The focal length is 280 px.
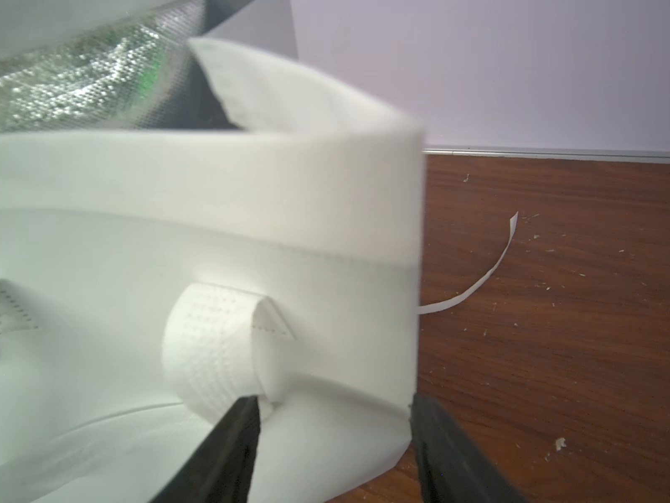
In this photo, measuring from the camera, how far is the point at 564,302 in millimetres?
294

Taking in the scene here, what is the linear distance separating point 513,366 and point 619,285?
0.480 ft

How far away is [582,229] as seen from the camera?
0.350 m

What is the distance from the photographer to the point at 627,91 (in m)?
0.373

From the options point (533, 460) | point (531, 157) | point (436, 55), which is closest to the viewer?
point (533, 460)

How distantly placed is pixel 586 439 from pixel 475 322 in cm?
10.8

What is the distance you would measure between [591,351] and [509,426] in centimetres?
10.4

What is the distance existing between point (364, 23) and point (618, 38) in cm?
30.4

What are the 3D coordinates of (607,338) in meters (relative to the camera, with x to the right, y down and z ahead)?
(0.245, 0.073, 0.266)

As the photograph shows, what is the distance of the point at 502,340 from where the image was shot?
0.277 m

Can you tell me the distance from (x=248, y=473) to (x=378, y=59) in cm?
49.4

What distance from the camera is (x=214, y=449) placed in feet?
0.219

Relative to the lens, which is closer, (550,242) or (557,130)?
(550,242)

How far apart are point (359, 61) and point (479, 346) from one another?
0.411 m

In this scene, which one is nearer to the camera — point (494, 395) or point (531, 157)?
point (494, 395)

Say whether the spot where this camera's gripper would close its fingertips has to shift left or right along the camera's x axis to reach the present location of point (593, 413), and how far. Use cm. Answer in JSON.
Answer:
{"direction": "right", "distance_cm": 20.6}

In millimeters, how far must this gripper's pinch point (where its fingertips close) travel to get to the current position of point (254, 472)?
30

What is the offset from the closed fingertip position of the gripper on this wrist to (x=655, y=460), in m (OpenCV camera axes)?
(0.229, 0.086, 0.113)

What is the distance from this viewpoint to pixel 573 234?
34.8cm

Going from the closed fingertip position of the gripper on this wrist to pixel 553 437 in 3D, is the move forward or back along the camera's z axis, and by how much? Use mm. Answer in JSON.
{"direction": "forward", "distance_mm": 129}

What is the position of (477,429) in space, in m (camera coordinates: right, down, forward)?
(0.114, 0.134, 0.234)

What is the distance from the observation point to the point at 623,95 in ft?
1.236

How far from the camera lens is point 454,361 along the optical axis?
270 millimetres

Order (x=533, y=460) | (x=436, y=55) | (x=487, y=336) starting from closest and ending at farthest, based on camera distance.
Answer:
(x=533, y=460) < (x=487, y=336) < (x=436, y=55)

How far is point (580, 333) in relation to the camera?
27.2 centimetres

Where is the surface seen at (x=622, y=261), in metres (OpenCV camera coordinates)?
(0.305, 0.010, 0.315)

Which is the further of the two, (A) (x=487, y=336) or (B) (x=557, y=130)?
(B) (x=557, y=130)
